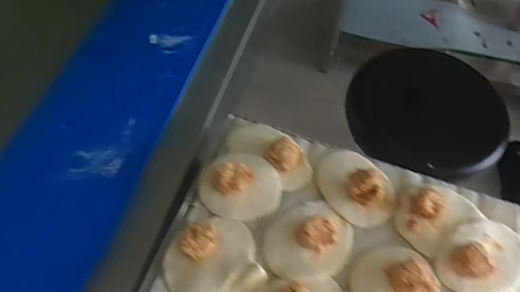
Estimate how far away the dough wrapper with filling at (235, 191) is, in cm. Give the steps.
Edge pixels: (198, 186), (282, 186)
True span: about 10.4 cm
Span in the image = 282 - 198 = 84 px
Focal length: about 430 px
Depth = focal length * true span / span in the image = 430 * 10.4 / 84 = 53.2 cm
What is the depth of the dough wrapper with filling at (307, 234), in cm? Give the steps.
Edge pixels: (263, 239), (353, 239)
True span: about 10.4 cm
Span in the image = 353 - 263 = 90 px
Depth = focal length * true span / span in the image = 430 * 10.4 / 90 = 49.7 cm
